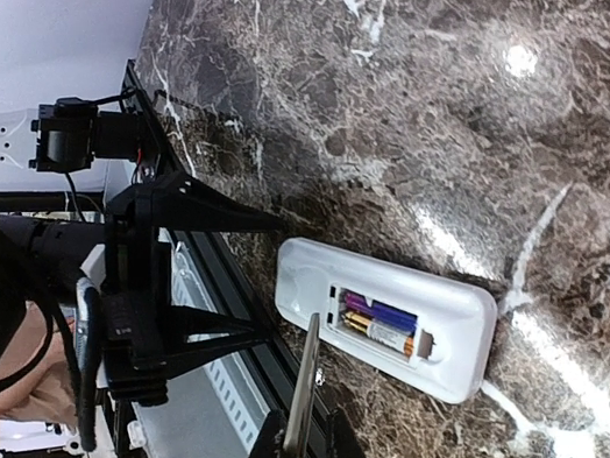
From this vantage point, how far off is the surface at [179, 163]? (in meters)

0.397 meters

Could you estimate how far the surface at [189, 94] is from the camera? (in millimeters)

379 millimeters

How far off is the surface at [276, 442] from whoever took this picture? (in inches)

3.0 inches

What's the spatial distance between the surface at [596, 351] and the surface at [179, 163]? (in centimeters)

38.6 centimeters

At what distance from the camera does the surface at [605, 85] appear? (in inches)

4.2 inches

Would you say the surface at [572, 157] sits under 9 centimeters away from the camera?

Nope

